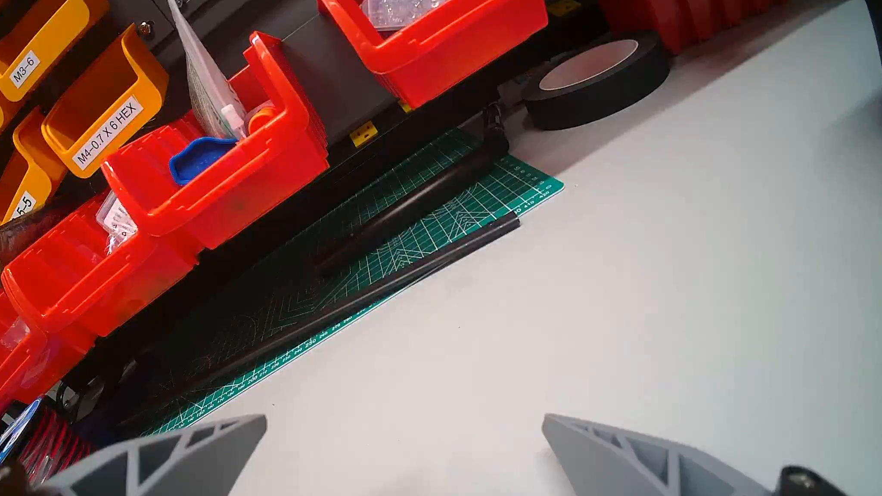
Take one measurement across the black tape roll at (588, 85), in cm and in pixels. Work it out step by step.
True size ~ 10.6 cm
Edges: (526, 107), (667, 54)
Size in the image = sqrt((667 - 526)**2 + (107 - 54)**2) = 151 px
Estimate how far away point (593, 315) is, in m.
0.158
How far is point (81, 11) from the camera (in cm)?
21.9
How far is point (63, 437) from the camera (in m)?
0.229
